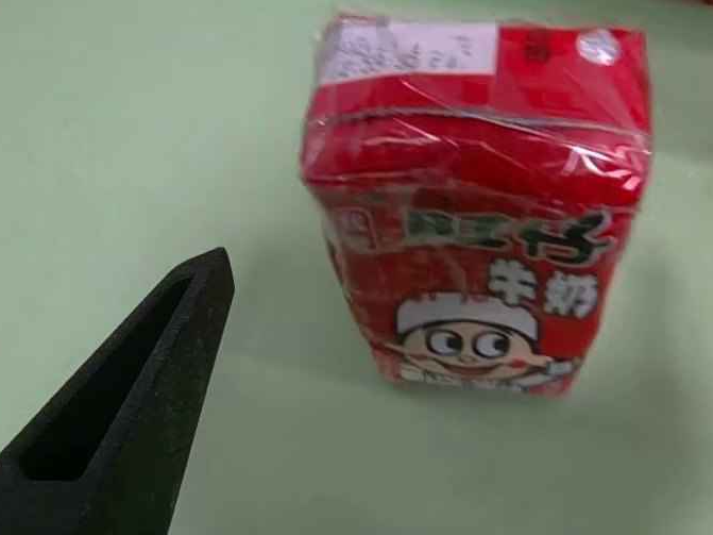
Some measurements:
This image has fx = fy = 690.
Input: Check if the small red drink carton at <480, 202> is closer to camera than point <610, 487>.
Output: yes
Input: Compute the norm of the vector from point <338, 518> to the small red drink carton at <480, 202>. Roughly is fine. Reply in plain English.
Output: Around 10 centimetres, point to point.
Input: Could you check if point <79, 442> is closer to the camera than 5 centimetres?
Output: no
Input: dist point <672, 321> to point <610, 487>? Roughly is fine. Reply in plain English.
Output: Estimated: 4 centimetres.
